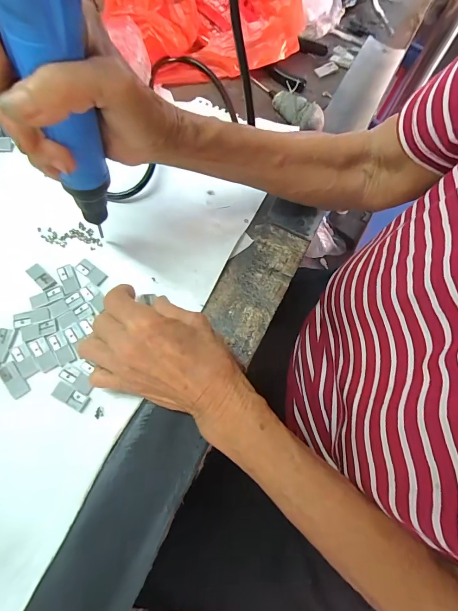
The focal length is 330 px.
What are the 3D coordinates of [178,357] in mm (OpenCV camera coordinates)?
(-32, 33, 206)

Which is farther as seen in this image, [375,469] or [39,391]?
[39,391]

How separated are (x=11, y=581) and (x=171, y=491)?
10.6 cm

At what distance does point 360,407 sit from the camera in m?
0.225

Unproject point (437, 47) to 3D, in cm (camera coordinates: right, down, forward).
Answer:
(36.4, -45.1, 57.2)

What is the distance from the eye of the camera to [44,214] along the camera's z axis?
1.031ft

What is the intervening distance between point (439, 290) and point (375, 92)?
328 mm

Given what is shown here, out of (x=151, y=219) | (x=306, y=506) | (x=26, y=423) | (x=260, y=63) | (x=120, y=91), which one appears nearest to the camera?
(x=120, y=91)

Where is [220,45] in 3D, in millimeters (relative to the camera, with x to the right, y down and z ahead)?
(-10, -316, 398)

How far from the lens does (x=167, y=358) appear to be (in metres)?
0.206

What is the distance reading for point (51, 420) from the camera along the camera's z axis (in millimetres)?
245

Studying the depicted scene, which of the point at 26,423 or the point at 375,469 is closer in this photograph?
the point at 375,469

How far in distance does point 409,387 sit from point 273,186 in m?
0.187

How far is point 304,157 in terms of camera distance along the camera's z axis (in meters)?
0.263

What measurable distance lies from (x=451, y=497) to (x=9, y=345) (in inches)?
12.25

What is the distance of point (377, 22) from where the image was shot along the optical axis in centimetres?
46.2

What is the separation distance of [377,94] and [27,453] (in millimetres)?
511

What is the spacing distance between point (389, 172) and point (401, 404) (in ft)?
0.605

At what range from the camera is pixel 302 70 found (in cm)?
41.1

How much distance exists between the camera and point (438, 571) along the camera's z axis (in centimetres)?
18.1

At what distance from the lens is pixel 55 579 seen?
0.198 meters

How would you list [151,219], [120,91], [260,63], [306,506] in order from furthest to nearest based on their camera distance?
[260,63]
[151,219]
[306,506]
[120,91]

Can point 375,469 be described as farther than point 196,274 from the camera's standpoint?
No
